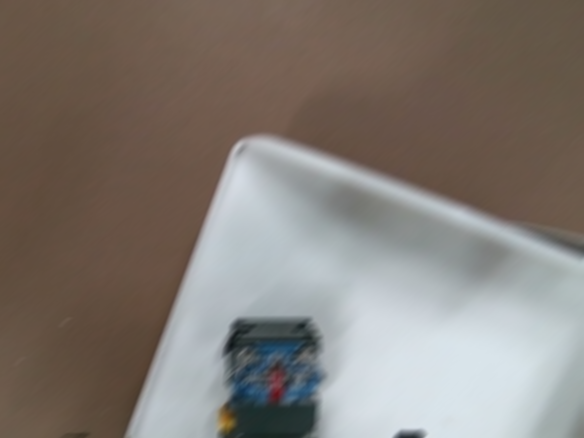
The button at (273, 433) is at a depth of 0.231 meters.
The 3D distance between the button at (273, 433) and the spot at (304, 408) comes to 0.018 meters.
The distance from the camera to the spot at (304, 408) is 0.230 meters.
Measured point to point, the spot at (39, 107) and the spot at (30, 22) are 0.042 meters apart.
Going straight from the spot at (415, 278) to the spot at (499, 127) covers 0.099 meters.
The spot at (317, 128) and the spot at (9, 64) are 0.163 meters apart.
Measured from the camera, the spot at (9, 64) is 0.265 meters away.
